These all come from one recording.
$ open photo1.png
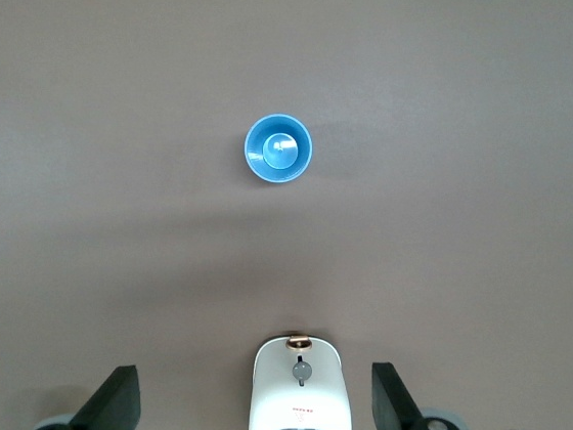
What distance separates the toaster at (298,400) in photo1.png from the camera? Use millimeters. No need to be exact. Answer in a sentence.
Seen from the camera, the toaster at (298,400) in photo1.png lies at a depth of 481 mm.
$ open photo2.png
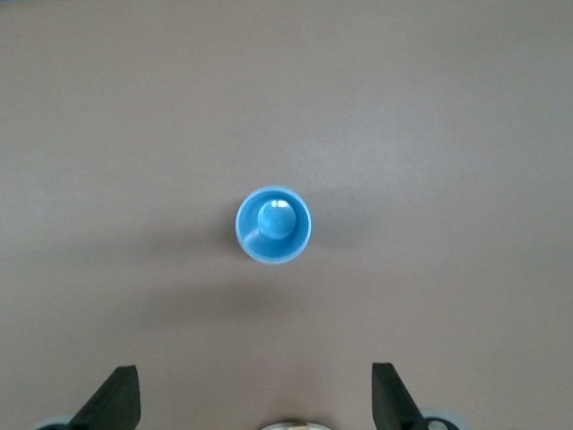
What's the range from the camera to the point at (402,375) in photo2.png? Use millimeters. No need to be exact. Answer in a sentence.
From the lens, the point at (402,375) in photo2.png is about 544 mm away.
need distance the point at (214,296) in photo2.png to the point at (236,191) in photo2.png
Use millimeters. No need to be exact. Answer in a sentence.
From the point at (214,296) in photo2.png to the point at (236,191) in photo2.png it is 147 mm.
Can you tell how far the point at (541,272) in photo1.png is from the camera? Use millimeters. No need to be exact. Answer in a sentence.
The point at (541,272) in photo1.png appears at a camera distance of 605 mm.
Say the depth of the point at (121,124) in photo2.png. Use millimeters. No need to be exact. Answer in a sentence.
The distance from the camera to the point at (121,124) in photo2.png comes out to 529 mm.
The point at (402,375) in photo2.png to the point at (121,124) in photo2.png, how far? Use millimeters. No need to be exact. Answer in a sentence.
The estimated distance from the point at (121,124) in photo2.png to the point at (402,375) in photo2.png is 515 mm.
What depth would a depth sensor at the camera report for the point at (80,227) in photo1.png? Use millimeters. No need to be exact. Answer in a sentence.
The camera is separated from the point at (80,227) in photo1.png by 610 mm.
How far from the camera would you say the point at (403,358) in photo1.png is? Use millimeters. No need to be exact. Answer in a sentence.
Seen from the camera, the point at (403,358) in photo1.png lies at a depth of 629 mm.
